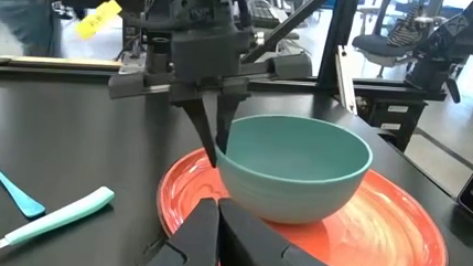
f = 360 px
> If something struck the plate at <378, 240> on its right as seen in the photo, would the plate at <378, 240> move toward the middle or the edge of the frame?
the middle
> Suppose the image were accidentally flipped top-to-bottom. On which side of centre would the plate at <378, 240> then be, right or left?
right
